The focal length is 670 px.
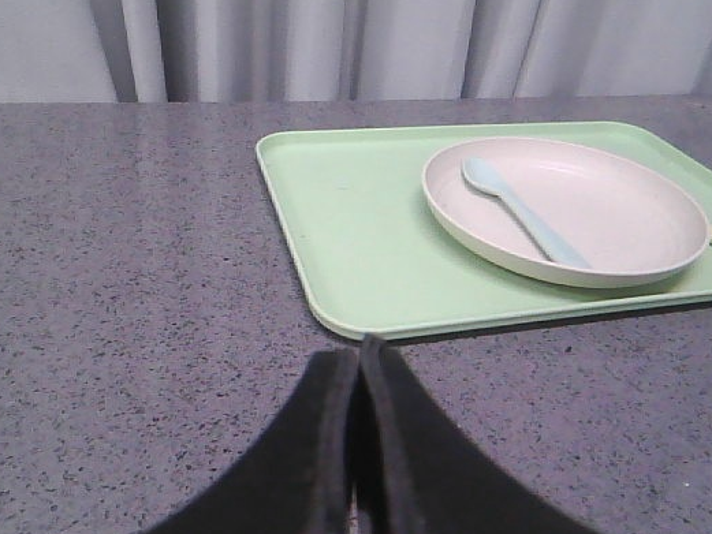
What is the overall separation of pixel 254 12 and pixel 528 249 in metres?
0.364

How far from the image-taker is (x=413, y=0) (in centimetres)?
64.9

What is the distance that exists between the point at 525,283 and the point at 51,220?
31.4 centimetres

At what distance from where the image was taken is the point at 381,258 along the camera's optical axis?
442 mm

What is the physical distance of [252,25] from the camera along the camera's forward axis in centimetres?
64.2

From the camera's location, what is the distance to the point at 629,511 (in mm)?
298

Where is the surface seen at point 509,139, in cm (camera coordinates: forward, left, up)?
(55.4, -12.7, 10.6)

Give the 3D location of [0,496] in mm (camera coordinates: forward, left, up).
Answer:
(278, 144, -93)

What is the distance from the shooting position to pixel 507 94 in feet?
2.419

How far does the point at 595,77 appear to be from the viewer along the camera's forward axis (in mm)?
761

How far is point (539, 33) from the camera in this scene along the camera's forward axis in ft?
2.281

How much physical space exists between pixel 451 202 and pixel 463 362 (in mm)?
166

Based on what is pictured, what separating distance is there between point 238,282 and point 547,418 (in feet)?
0.634

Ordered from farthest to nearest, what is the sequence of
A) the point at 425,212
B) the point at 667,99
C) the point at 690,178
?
the point at 667,99 > the point at 690,178 > the point at 425,212

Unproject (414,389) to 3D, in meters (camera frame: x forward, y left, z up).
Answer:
(0.101, -0.009, -0.018)

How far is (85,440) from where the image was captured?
30.3cm

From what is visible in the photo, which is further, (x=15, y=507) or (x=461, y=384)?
(x=461, y=384)

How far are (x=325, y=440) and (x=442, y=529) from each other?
0.024 meters

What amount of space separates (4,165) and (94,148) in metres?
0.068

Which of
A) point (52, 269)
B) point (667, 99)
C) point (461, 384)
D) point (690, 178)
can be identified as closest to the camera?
point (461, 384)

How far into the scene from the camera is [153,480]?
0.290 meters

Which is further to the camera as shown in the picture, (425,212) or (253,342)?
(425,212)

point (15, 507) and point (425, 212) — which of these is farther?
point (425, 212)
